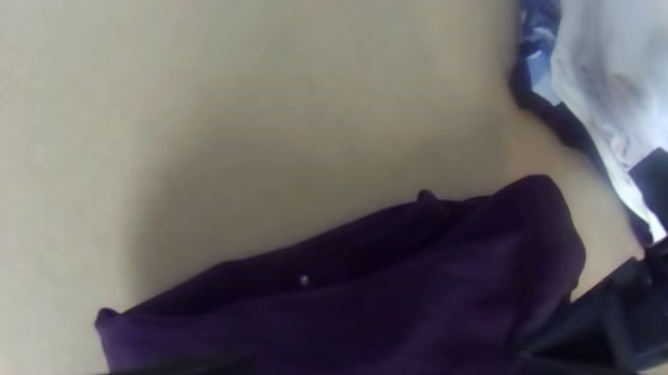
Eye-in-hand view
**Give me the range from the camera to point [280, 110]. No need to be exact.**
Around 254 millimeters.

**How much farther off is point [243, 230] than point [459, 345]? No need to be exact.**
Around 31 millimeters.

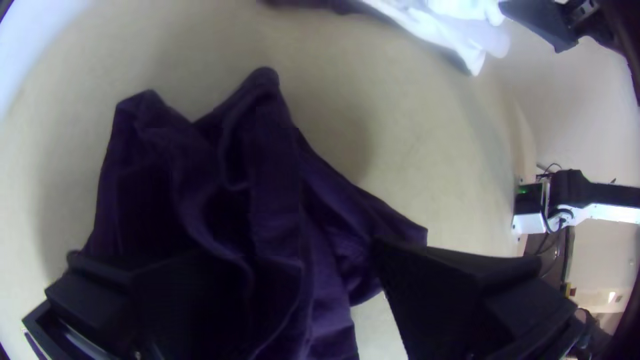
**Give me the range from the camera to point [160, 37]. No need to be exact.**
Around 142 millimeters.

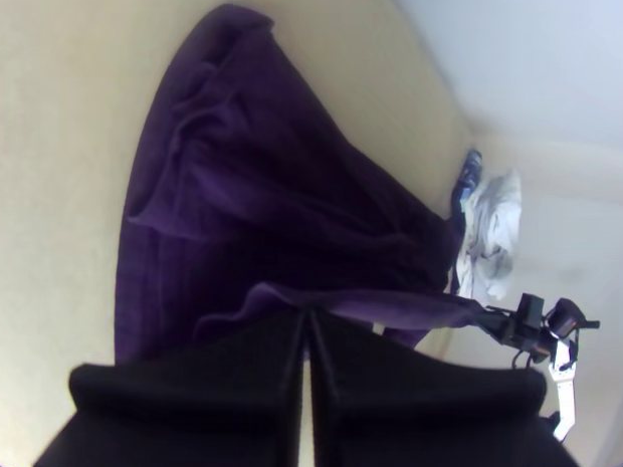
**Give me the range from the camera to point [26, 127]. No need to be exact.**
Around 113 millimeters.

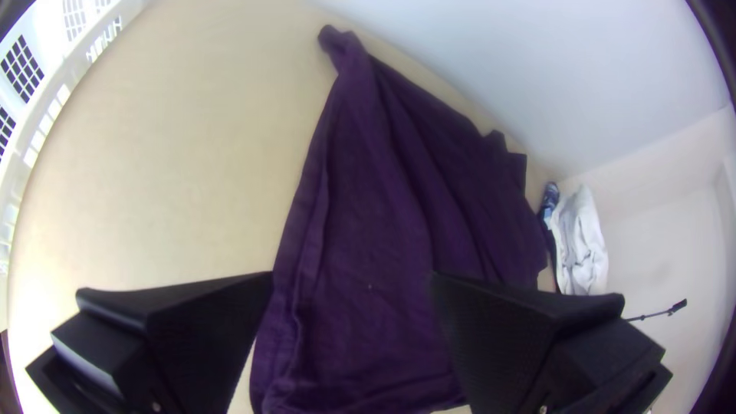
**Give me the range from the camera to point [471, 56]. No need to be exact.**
Around 527 millimeters.

